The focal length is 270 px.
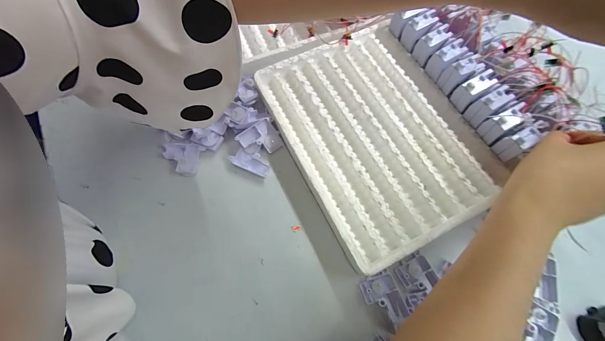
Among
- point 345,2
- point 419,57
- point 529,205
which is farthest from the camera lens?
point 419,57

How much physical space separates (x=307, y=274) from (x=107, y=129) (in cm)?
34.4

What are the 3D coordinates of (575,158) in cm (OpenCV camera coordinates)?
(22.7, -1.0, 22.4)

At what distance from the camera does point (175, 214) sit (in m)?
0.331

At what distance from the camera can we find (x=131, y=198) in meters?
0.335

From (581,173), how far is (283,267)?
0.281 metres

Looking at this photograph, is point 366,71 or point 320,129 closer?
point 320,129

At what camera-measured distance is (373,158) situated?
322 mm

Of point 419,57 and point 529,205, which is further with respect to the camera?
point 419,57

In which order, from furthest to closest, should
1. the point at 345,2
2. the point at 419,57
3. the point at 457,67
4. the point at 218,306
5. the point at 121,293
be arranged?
1. the point at 419,57
2. the point at 457,67
3. the point at 218,306
4. the point at 121,293
5. the point at 345,2

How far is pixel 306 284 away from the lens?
0.292 m

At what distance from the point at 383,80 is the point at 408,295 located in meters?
0.268

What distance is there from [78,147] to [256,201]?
0.263 m

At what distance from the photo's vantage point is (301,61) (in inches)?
14.65

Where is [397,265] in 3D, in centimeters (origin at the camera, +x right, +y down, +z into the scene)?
(10.5, 10.5, 29.8)

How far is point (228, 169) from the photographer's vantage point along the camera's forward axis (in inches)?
13.71

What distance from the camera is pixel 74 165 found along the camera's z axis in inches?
14.09

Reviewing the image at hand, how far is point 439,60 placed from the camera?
336mm

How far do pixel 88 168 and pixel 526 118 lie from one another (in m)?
0.532

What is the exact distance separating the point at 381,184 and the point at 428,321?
152 millimetres

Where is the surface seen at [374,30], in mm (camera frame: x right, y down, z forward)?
(105, -203, 391)

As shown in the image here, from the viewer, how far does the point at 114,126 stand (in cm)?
38.4

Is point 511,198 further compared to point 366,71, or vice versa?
point 366,71
